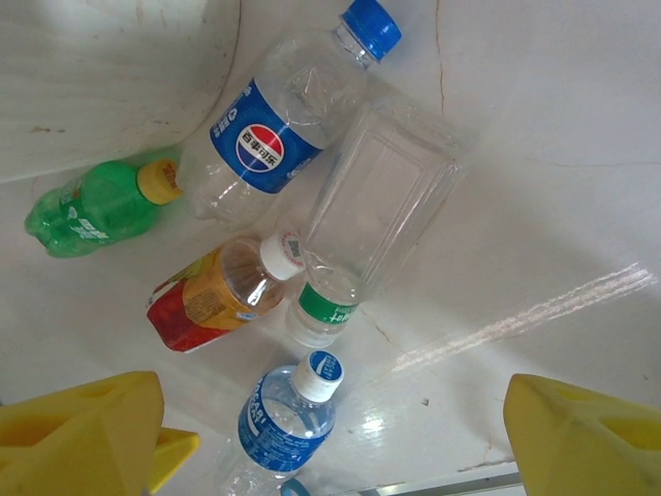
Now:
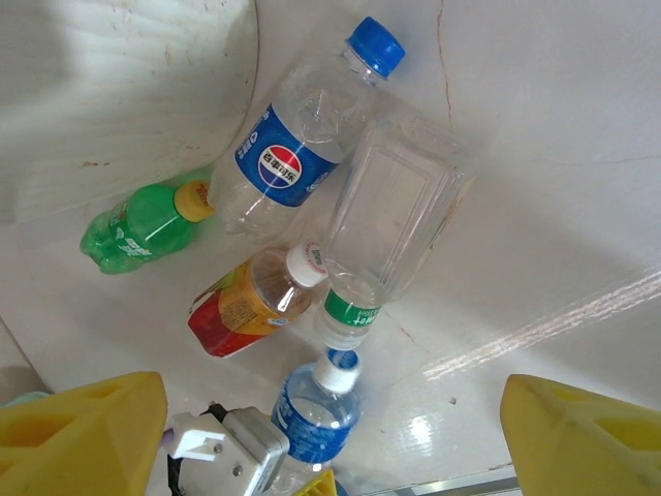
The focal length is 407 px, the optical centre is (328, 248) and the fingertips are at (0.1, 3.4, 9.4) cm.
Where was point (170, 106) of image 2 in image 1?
[139, 72]
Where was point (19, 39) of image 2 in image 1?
out of view
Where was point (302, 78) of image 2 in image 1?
[290, 52]
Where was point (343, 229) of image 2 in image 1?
[325, 220]
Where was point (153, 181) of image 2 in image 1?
[113, 157]
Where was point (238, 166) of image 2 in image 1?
[213, 145]
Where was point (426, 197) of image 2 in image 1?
[420, 189]
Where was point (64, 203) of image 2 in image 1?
[8, 172]
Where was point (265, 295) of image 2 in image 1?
[235, 286]
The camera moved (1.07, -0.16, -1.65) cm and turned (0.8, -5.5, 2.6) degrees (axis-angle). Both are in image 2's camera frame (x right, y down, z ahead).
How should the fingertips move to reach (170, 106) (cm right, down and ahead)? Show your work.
In image 1: (139, 72)
Lens distortion: small
With the camera's turn undone = (139, 72) rotated by (-0.8, 5.5, -2.6) degrees = (178, 93)
Shift in y = 93 - 106 = -13 px
Pixels from centre = 93 - 248 = -155 px
Depth = (focal length * move down - pixels from centre * move ahead) / shift = (407 * (-0.16) - (-155) * (-1.65)) / (-13) = (-65.12 - 255.75) / (-13) = -320.87 / (-13) = 24.7 cm
Right of the camera = (x - centre x) * depth / focal length = (170 - 328) * 24.7 / 407 = -9.6 cm
Down from the camera = (y - centre y) * depth / focal length = (106 - 248) * 24.7 / 407 = -8.6 cm
From the fingertips = (right, down, depth) - fingertips = (-9.6, -8.6, 24.7) - (0.1, 3.4, 9.4) = (-9.7, -12.0, 15.3) cm
Between the fingers? no
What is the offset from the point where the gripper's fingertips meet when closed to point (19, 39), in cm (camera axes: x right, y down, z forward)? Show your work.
In image 1: out of view, so can't triangulate
Depth ~ 15.7 cm
Right of the camera ~ -12.1 cm
Down from the camera ~ -8.1 cm
From the fingertips = (right, down, depth) - fingertips = (-12.1, -8.1, 15.7) - (0.1, 3.4, 9.4) = (-12.2, -11.5, 6.3) cm
Between the fingers? no
